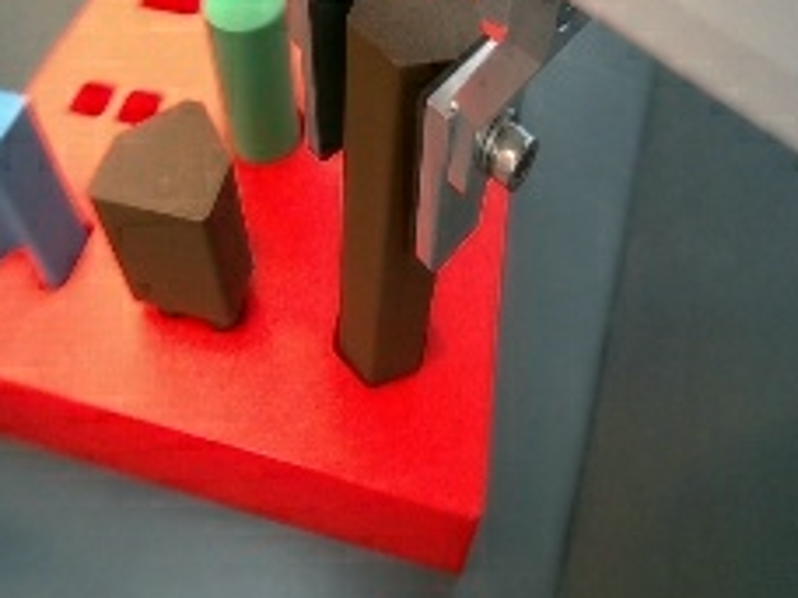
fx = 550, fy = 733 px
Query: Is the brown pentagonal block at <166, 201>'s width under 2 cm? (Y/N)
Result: N
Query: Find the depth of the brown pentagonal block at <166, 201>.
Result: 16.3 cm
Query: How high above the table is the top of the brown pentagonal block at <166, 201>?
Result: 10.0 cm
